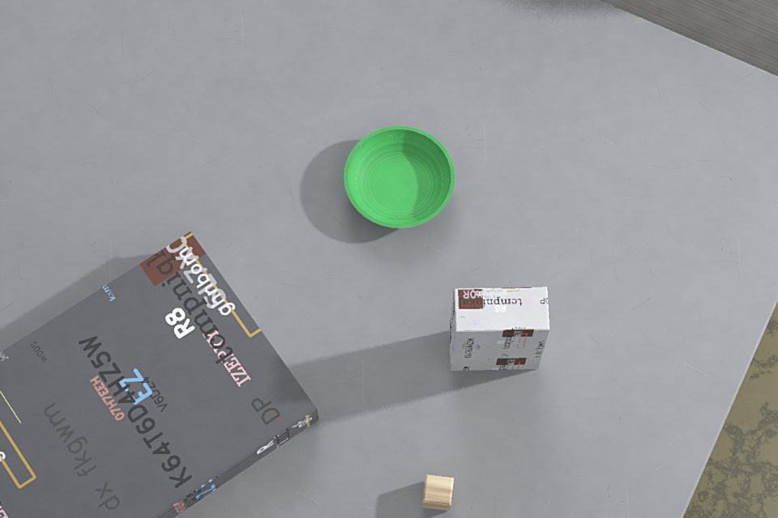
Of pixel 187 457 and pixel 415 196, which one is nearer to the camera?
pixel 187 457

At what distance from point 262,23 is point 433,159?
185 millimetres

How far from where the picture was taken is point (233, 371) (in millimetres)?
1277

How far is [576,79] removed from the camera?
1.393 m

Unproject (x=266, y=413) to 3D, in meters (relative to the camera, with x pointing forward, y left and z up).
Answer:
(1.266, 0.089, -0.112)

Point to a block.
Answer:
(438, 492)

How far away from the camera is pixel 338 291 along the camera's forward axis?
133.0cm

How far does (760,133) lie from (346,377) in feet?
1.254

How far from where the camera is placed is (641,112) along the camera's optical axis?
1.383 m

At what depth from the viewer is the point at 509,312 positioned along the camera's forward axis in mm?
1224

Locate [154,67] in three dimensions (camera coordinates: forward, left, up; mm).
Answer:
(1395, 188, 153)

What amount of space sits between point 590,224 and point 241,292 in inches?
10.80

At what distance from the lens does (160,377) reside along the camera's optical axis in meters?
1.275

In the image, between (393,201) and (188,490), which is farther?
(393,201)

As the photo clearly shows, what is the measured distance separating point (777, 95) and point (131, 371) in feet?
1.813

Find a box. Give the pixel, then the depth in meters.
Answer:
[498, 328], 1.219 meters

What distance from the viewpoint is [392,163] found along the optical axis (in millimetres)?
1363

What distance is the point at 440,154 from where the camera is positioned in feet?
4.441

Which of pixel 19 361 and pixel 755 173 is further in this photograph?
pixel 755 173
